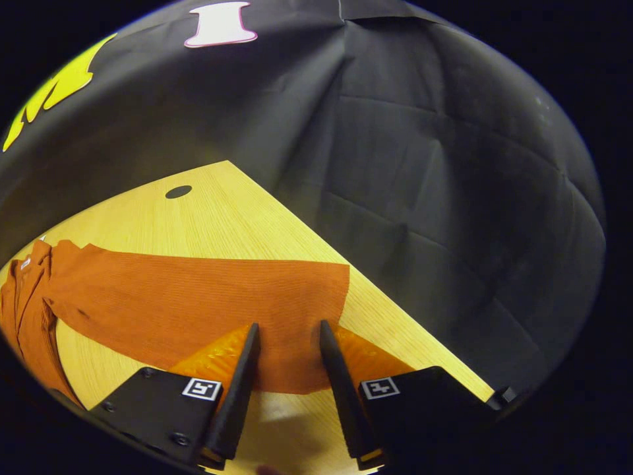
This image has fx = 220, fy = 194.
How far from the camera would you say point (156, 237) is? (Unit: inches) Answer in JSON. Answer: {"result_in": 8}
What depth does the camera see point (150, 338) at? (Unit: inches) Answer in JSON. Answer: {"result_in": 4}
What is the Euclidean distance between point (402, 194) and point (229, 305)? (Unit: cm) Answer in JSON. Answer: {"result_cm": 51}
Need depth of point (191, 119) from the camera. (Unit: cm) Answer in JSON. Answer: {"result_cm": 35}
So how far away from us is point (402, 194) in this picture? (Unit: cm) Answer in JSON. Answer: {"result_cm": 51}
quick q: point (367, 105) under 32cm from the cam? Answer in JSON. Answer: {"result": false}
